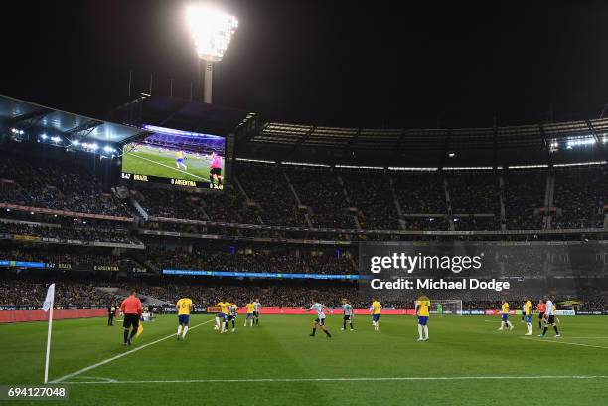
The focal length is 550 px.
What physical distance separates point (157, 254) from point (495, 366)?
66664mm

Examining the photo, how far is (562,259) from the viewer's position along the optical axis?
7544cm

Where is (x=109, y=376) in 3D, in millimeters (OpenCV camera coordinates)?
(-4509, 4024, 12836)

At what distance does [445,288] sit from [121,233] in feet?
143

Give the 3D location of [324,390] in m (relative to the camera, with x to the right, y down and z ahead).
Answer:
(0.41, 3.79, 11.19)

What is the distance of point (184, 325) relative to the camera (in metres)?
25.0

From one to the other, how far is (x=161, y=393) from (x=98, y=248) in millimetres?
66599

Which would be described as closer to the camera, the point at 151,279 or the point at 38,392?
the point at 38,392

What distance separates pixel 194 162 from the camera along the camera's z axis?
2901 inches

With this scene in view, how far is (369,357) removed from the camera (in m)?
17.7

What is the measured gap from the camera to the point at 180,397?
10273mm

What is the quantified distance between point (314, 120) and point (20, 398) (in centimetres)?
6933

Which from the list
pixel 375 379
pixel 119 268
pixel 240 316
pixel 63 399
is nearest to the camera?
pixel 63 399

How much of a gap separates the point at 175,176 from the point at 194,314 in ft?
59.5

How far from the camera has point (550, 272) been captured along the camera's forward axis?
75625 mm

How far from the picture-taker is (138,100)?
69.7 m

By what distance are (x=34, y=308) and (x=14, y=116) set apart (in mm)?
22802

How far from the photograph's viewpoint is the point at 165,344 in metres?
22.4

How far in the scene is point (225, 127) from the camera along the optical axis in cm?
7525

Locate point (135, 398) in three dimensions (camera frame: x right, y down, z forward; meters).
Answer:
(-3.07, 3.56, 10.07)

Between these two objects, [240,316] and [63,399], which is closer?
[63,399]

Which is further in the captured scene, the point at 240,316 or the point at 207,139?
the point at 207,139

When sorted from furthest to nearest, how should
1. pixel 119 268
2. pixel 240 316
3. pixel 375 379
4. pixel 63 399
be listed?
pixel 119 268 > pixel 240 316 > pixel 375 379 > pixel 63 399
